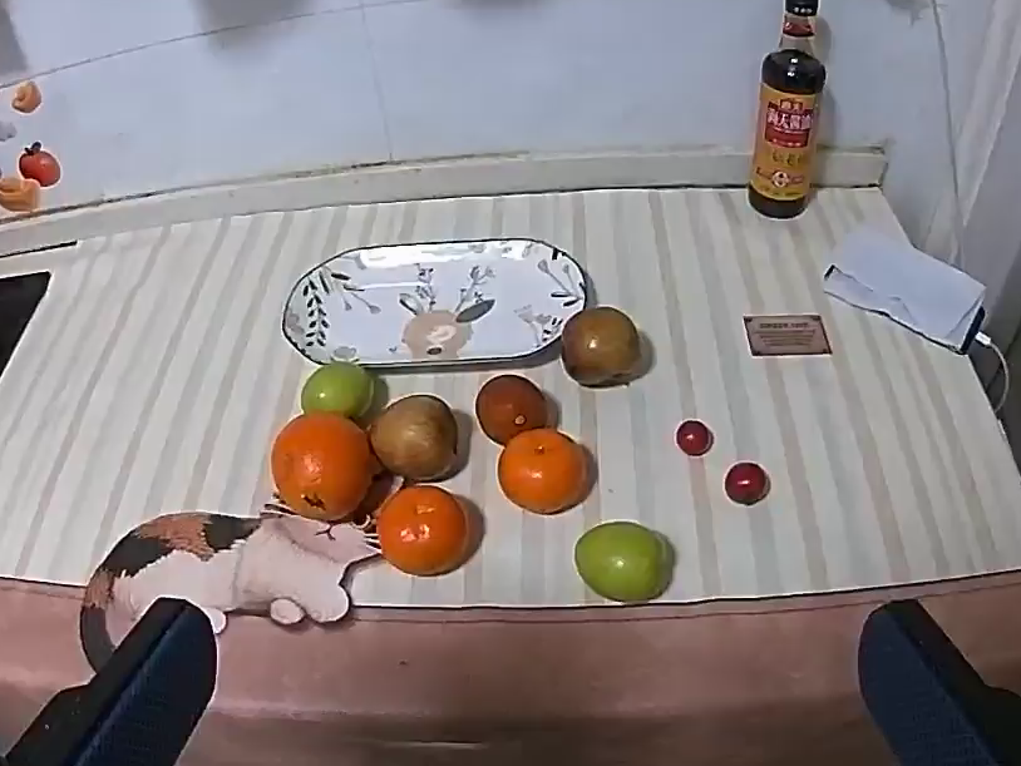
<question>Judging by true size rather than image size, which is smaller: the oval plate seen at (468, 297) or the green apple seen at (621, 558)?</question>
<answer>the green apple</answer>
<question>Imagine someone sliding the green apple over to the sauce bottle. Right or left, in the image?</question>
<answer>right</answer>
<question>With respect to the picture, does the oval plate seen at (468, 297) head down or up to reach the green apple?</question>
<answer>down</answer>
